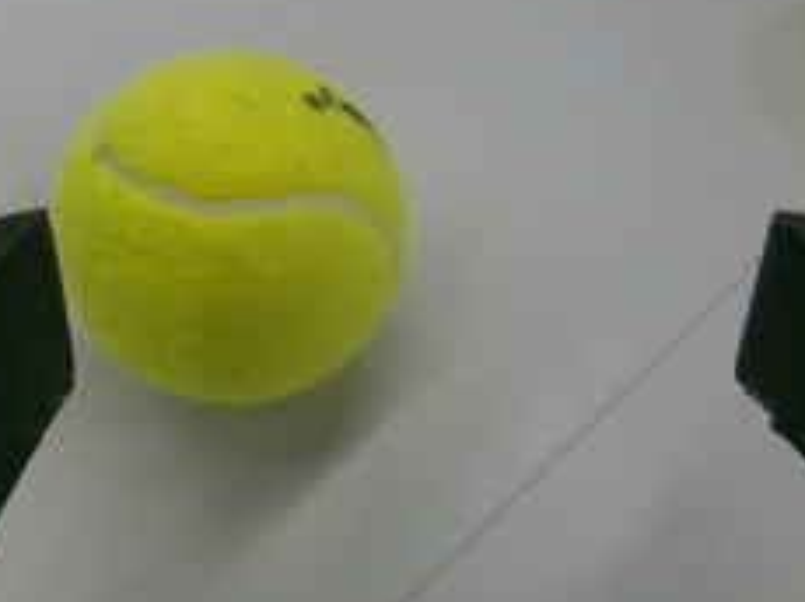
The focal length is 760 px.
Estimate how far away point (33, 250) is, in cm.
8.7
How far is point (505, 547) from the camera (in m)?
0.156
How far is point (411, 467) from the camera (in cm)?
16.1
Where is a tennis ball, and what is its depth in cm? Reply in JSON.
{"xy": [225, 211], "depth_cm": 11.5}
